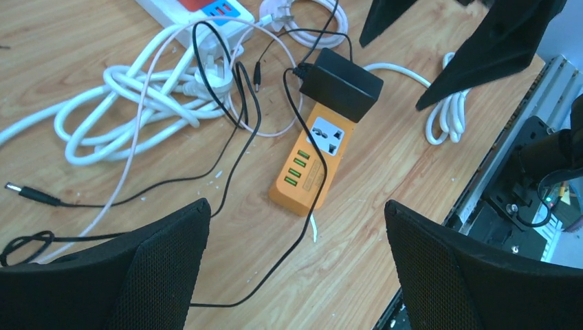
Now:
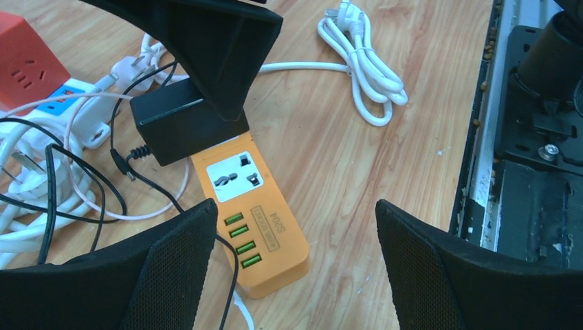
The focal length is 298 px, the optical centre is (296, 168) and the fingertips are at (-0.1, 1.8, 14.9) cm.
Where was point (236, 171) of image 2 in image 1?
[328, 135]
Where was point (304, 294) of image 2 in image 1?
[342, 225]
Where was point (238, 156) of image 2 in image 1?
[337, 129]
